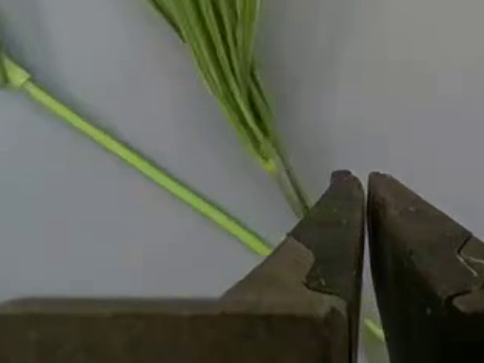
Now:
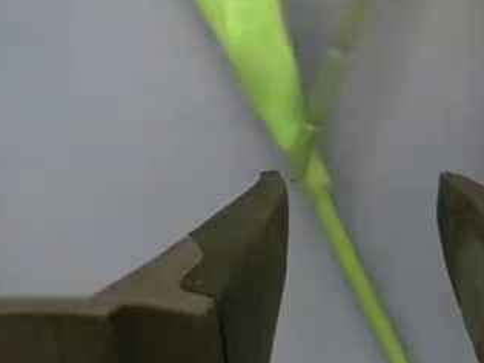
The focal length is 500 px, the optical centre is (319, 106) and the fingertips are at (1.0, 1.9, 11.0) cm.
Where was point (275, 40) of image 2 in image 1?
out of view
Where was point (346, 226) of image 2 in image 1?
[63, 101]
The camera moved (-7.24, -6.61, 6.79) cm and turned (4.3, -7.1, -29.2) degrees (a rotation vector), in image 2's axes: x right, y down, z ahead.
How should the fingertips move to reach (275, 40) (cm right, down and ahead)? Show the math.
Same point in image 1: out of view, so can't triangulate
Depth ~ 13.9 cm
Right of the camera = (x - centre x) * depth / focal length = (275 - 319) * 13.9 / 500 = -1.2 cm
Down from the camera = (y - centre y) * depth / focal length = (40 - 106) * 13.9 / 500 = -1.8 cm
From the fingertips = (right, down, depth) - fingertips = (-1.2, -1.8, 13.9) - (1.0, 1.9, 11.0) = (-2.2, -3.7, 2.9) cm
Is that point where the fingertips would close? no
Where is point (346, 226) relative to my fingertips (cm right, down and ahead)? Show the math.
Same point in image 1: (63, 101)
Lens distortion: small
With the camera's turn undone = (63, 101) rotated by (-4.3, 7.1, 29.2) degrees = (159, 34)
Disparity in y = 34 - 226 = -192 px
Pixels from centre = 34 - 106 = -72 px
Depth = (focal length * move down - pixels from centre * move ahead) / disparity = (500 * (-6.61) - (-72) * 6.79) / (-192) = (-3305 - (-488.88)) / (-192) = -2816.12 / (-192) = 14.7 cm
Right of the camera = (x - centre x) * depth / focal length = (346 - 319) * 14.7 / 500 = 0.8 cm
Down from the camera = (y - centre y) * depth / focal length = (226 - 106) * 14.7 / 500 = 3.5 cm
From the fingertips = (right, down, depth) - fingertips = (0.8, 3.5, 14.7) - (1.0, 1.9, 11.0) = (-0.2, 1.6, 3.7) cm
Is that point where the fingertips would close? no
